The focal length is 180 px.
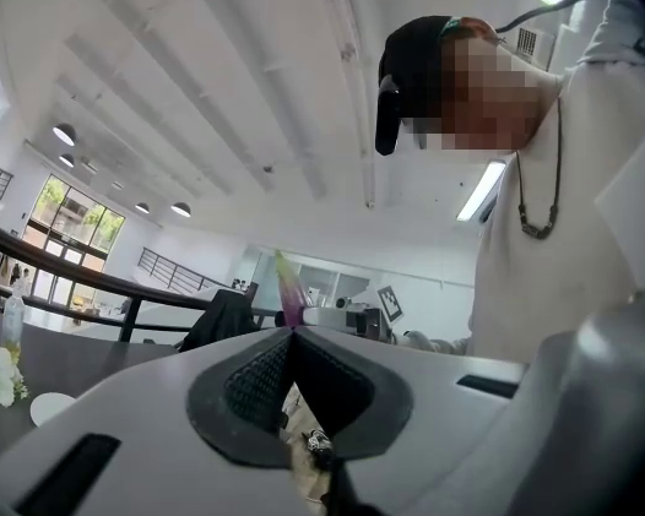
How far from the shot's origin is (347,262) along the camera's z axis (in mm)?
3651

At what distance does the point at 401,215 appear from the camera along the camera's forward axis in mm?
3518

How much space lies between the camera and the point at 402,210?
11.578 ft

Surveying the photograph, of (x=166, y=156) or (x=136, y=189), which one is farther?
(x=136, y=189)

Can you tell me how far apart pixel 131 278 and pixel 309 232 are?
21.964ft

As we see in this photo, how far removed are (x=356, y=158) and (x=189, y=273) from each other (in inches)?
204.82

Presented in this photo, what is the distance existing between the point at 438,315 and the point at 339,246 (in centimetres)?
219.7

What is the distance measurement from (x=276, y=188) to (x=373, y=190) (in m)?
2.356

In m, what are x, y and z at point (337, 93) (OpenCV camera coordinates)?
(0.256, -1.973, 1.771)

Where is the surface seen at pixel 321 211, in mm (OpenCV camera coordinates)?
(-2, -1046, 4094)

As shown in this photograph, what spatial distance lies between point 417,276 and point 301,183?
9.614 feet

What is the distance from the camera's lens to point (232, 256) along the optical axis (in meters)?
4.464

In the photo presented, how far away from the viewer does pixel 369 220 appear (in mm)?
3718

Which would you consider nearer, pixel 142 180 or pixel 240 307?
pixel 240 307

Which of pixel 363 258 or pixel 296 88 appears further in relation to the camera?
pixel 363 258

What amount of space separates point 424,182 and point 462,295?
198.2 centimetres

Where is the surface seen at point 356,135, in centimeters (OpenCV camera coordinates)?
(47.4, -154.5, 208.1)

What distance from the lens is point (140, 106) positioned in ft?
5.943

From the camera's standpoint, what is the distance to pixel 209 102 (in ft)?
6.748

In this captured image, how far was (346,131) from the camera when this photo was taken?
2315mm

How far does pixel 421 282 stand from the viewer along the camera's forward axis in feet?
10.308

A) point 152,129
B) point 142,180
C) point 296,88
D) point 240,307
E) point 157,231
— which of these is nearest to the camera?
point 240,307

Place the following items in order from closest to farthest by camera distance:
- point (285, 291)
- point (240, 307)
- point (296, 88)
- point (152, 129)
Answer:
point (285, 291), point (240, 307), point (296, 88), point (152, 129)
